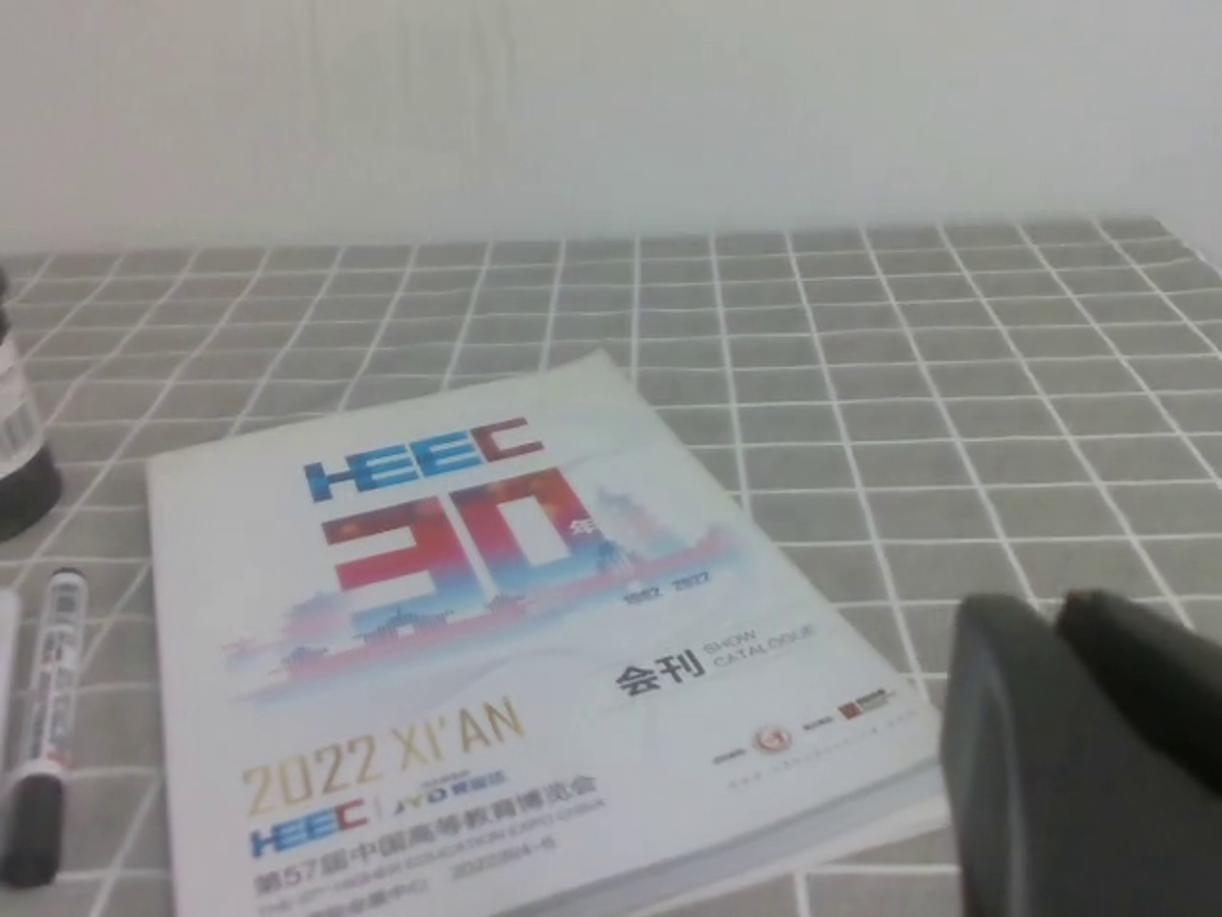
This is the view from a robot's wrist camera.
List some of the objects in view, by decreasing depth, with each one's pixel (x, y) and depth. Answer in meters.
1. white book: [508, 646]; 0.374 m
2. white marker pen: [37, 786]; 0.342 m

